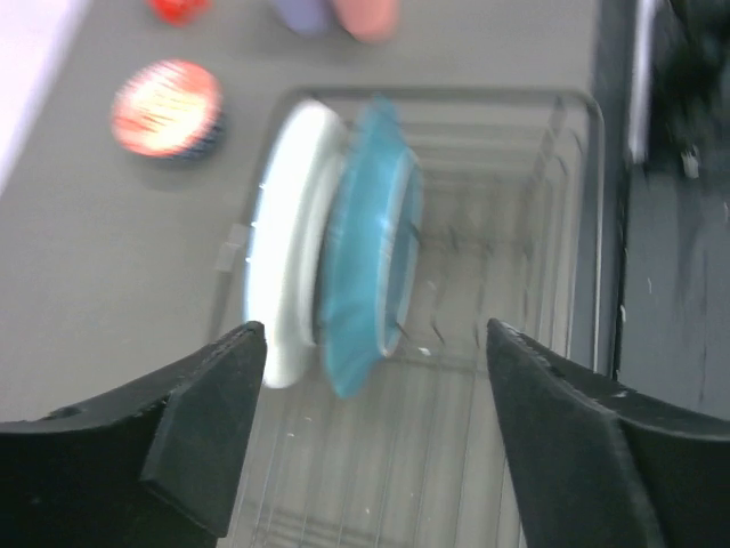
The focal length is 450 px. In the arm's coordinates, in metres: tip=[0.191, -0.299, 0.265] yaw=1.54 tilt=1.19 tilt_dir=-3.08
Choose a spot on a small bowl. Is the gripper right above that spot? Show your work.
Small bowl: at (300, 183)
Going straight down, the gripper lands at: (443, 384)
Error right in the image ≈ -0.053 m
Error up in the image ≈ 0.091 m
Image right, in the arm's axes = (cos(yaw), sin(yaw)) = (cos(1.54), sin(1.54)) = (0.031, 1.000)
Image up, in the arm's axes = (-sin(yaw), cos(yaw)) = (-1.000, 0.031)
Move = error right × image right + error up × image up = -0.053 × (0.031, 1.000) + 0.091 × (-1.000, 0.031) = (-0.093, -0.050) m
New position = tip + move = (0.191, -0.299) + (-0.093, -0.050) = (0.098, -0.349) m
Distance to move = √((-0.093)² + (-0.050)²) = 0.106 m
Lined up (within 0.02 m)? 0.106 ≥ 0.02, so no
